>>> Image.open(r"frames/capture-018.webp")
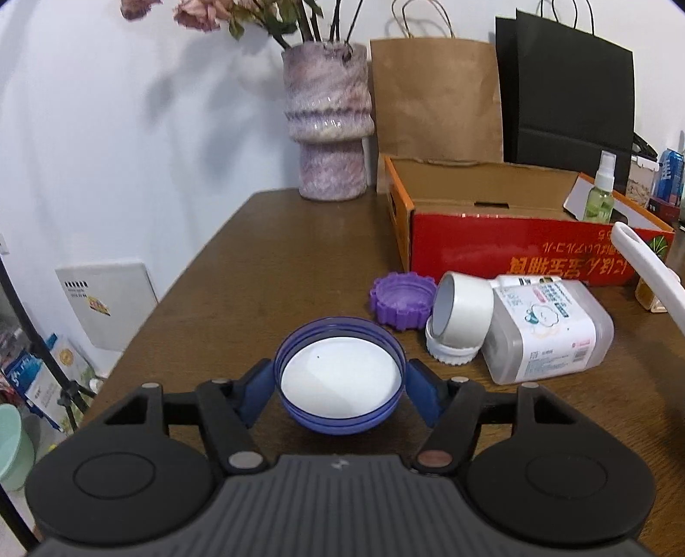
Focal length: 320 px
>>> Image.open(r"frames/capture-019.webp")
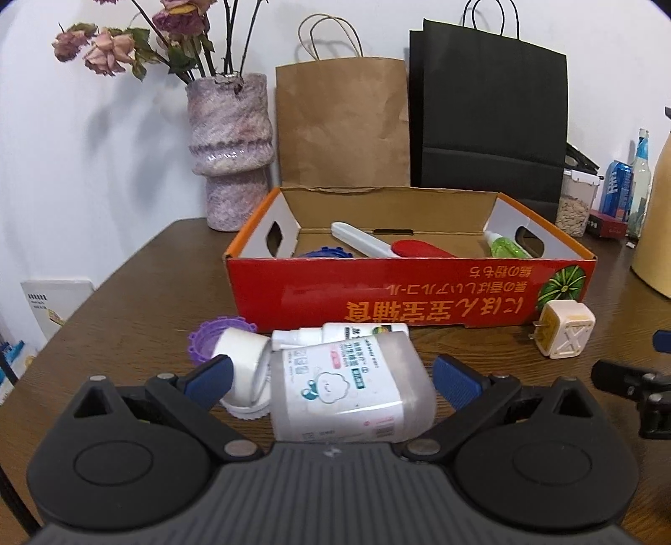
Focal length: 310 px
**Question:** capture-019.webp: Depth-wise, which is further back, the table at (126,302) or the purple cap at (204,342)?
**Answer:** Of the pair the table at (126,302) and the purple cap at (204,342), the one farther out is the table.

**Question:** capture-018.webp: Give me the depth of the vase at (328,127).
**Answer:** Relative to the camera, the vase at (328,127) sits at a depth of 41.3 centimetres.

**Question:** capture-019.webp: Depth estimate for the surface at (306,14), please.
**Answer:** From where the picture was taken, the surface at (306,14) is about 39.0 centimetres away.

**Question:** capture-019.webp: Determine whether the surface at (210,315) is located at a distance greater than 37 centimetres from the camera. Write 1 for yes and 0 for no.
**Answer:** 0

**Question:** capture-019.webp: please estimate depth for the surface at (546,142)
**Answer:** The distance from the camera to the surface at (546,142) is 37.6 centimetres.

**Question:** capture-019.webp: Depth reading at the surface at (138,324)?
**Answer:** The z-distance from the camera to the surface at (138,324) is 26.7 centimetres.

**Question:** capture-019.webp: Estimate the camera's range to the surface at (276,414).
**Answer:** From the lens, the surface at (276,414) is about 14.5 centimetres away.

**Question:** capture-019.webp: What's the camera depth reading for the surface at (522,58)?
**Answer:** From the lens, the surface at (522,58) is about 32.0 centimetres away.

